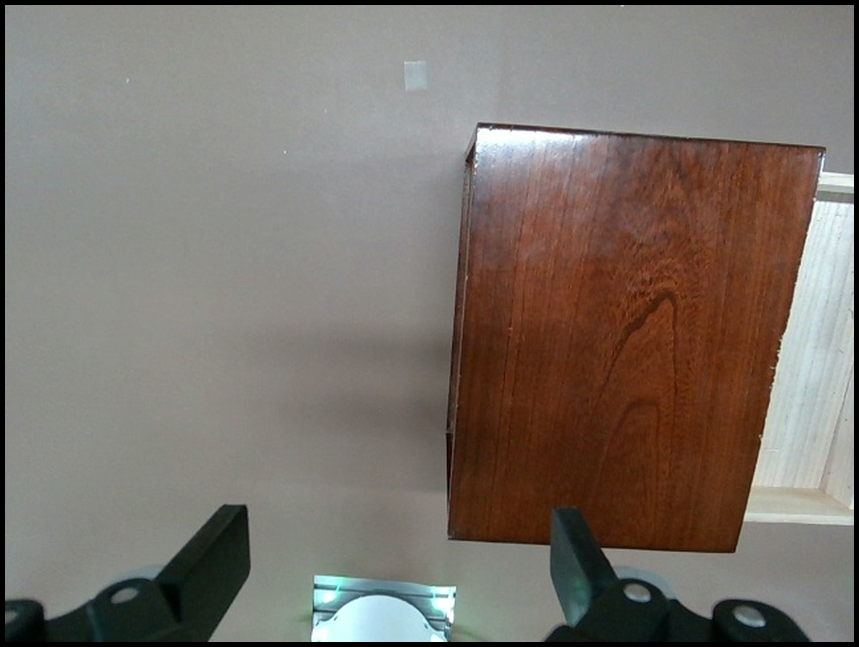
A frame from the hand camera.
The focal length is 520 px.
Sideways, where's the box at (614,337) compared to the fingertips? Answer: right by 15.2 cm
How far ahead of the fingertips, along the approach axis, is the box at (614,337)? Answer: approx. 24.5 cm
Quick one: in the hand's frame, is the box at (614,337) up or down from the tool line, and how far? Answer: up by 3.5 cm
